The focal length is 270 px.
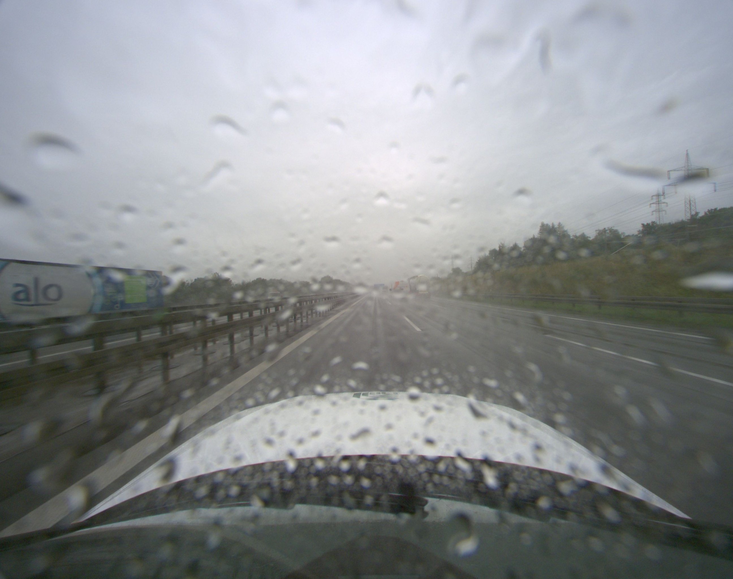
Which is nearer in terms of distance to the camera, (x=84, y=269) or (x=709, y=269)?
(x=709, y=269)

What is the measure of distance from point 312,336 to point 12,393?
6.55 m

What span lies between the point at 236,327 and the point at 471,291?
127ft

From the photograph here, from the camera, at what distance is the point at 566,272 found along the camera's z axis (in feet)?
90.8

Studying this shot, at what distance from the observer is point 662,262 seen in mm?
18393

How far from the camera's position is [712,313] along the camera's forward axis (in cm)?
1195

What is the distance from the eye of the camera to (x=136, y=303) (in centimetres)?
2045

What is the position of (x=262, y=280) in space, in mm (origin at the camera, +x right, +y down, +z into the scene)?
(-28640, -2057, 72017)

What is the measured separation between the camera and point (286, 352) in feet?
22.5

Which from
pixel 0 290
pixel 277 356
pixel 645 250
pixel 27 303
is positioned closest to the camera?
pixel 277 356

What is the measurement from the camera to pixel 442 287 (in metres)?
42.7

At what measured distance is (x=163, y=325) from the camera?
5.75 metres

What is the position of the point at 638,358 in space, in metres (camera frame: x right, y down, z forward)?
(5.34, 1.38, 5.47)

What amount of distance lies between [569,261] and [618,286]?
879 centimetres

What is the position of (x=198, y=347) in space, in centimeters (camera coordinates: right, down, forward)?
(-431, 146, 681)

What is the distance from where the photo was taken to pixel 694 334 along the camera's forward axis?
7.90 metres

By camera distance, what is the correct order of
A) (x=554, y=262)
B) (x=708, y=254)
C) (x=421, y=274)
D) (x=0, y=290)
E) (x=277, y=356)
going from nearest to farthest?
1. (x=277, y=356)
2. (x=0, y=290)
3. (x=708, y=254)
4. (x=554, y=262)
5. (x=421, y=274)

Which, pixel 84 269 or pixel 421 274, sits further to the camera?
pixel 421 274

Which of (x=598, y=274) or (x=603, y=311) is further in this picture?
(x=598, y=274)

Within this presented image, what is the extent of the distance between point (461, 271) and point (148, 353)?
41.3 m

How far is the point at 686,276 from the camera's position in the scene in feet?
48.1

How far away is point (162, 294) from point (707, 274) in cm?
3606

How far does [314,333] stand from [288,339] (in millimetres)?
1331
